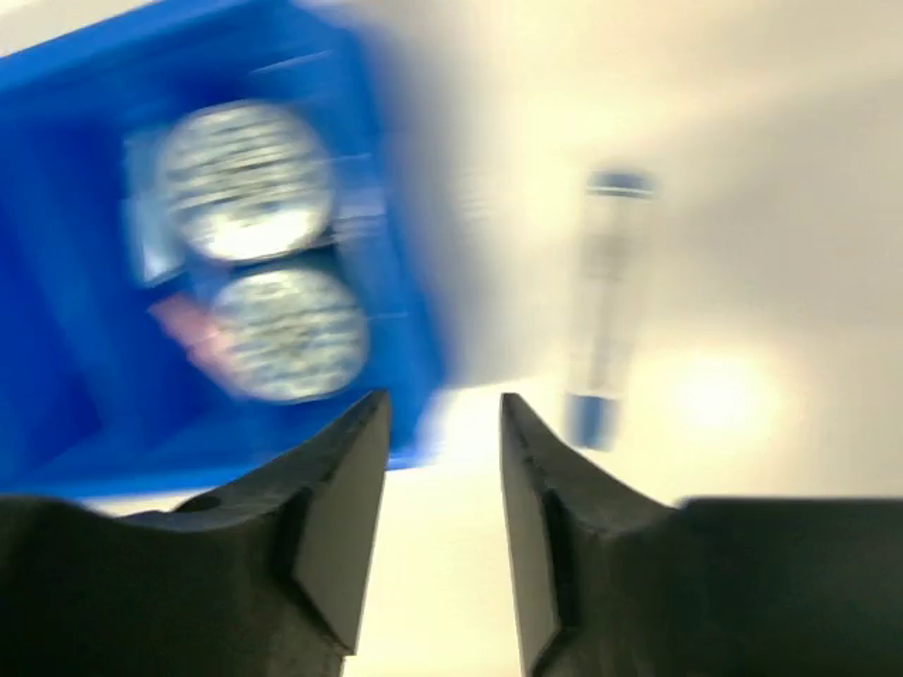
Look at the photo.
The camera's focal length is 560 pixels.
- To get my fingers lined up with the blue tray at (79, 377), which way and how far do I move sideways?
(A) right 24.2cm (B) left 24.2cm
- B
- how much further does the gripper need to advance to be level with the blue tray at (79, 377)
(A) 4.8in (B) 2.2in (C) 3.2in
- A
